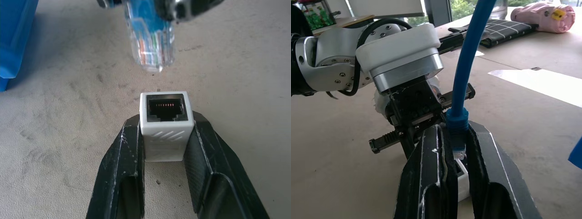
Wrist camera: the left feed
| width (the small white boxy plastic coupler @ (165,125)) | 2 centimeters. |
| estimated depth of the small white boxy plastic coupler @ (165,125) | 7 centimeters. |
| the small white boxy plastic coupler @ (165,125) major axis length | 3 centimeters. |
